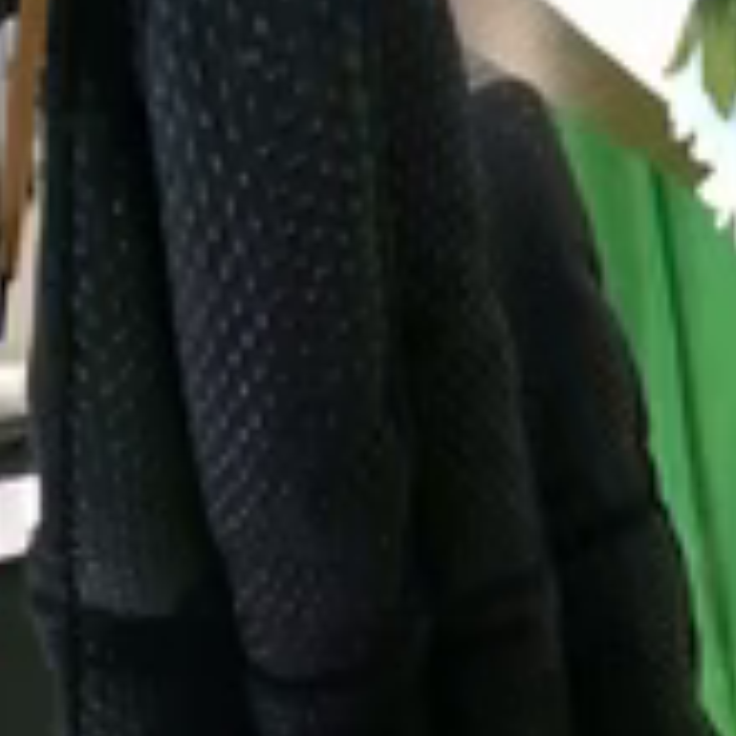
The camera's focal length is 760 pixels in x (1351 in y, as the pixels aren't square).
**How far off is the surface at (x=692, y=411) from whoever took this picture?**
Depth: 130.5 centimeters.

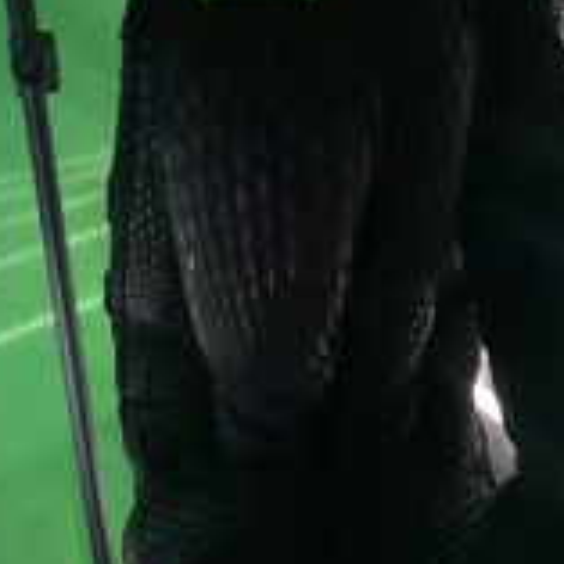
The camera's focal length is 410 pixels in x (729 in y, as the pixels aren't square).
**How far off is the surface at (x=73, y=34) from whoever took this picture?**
Depth: 107.4 centimeters.

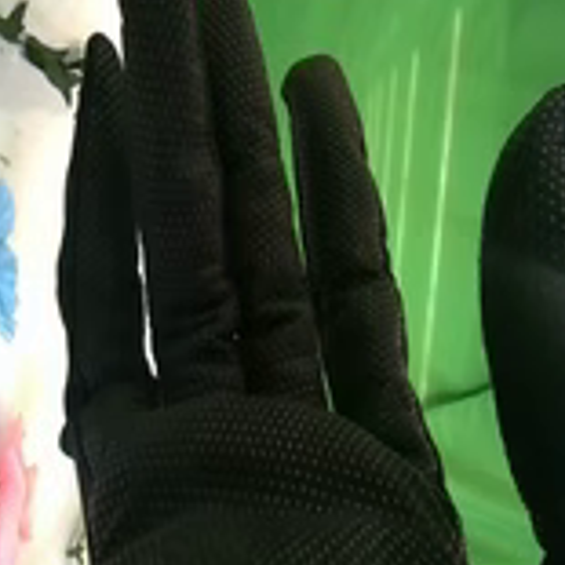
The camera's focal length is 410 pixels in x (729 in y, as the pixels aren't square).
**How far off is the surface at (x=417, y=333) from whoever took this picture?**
Depth: 131.8 centimeters.

